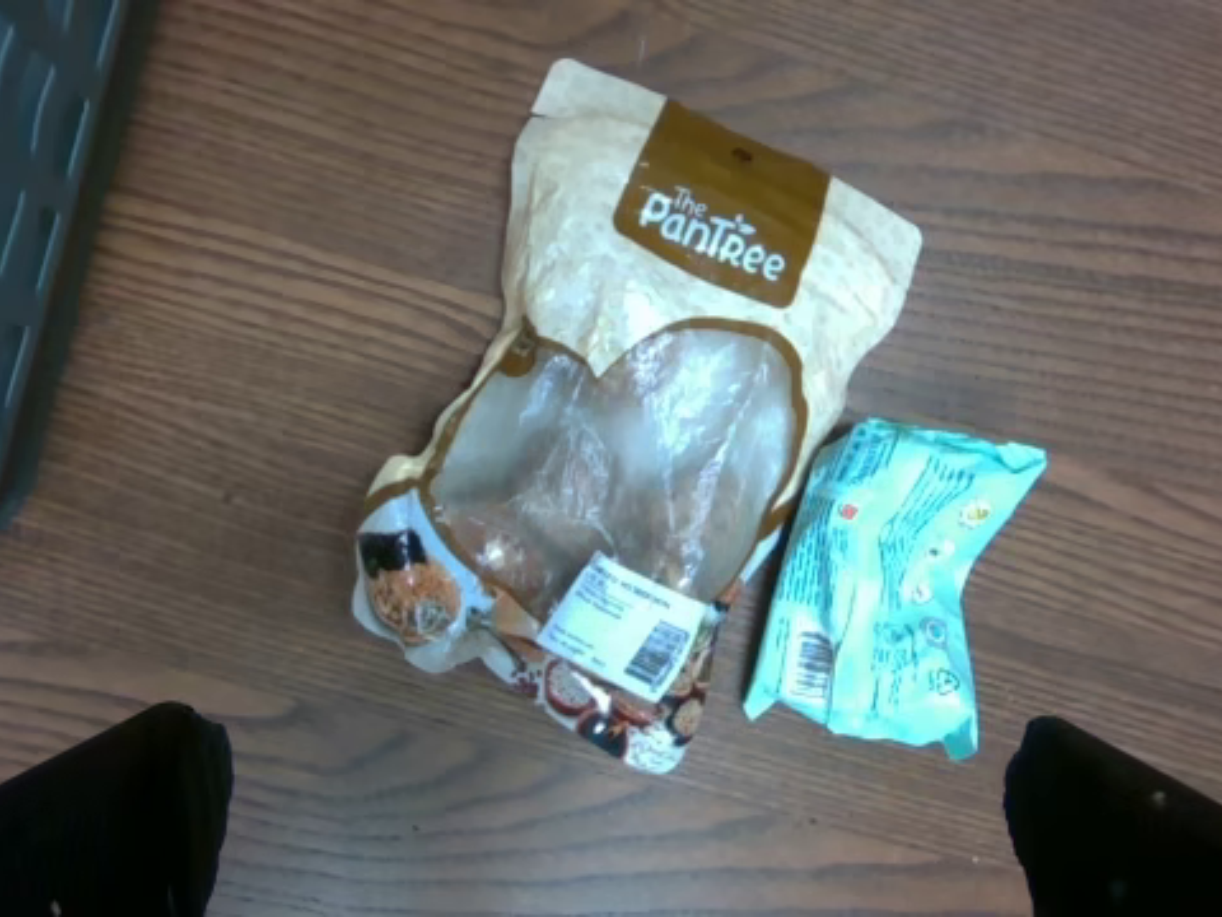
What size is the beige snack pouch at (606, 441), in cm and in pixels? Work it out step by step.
True size ≈ 21.2 cm
Endpoints: (497, 674), (748, 140)
Size in pixels = √((748 - 497)² + (674 - 140)²) = 590 px
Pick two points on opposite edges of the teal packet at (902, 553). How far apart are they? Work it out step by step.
True size ≈ 11.0 cm
Endpoints: (858, 735), (932, 431)
Size in pixels = √((932 - 858)² + (735 - 431)²) = 313 px
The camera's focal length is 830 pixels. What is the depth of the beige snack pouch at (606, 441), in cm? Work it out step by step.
Depth = focal length · true size / size in pixels = 830 · 21.2 / 590 = 29.8 cm
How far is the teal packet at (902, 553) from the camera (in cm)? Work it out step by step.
Depth = focal length · true size / size in pixels = 830 · 11.0 / 313 = 29.2 cm
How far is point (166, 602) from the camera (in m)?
0.297
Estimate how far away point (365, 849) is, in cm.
30.3
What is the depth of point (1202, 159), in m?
0.332
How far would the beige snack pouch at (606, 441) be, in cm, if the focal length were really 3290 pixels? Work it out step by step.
Depth = focal length · true size / size in pixels = 3290 · 21.2 / 590 = 118.2 cm
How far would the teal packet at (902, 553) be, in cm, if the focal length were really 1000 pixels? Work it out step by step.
Depth = focal length · true size / size in pixels = 1000 · 11.0 / 313 = 35.1 cm
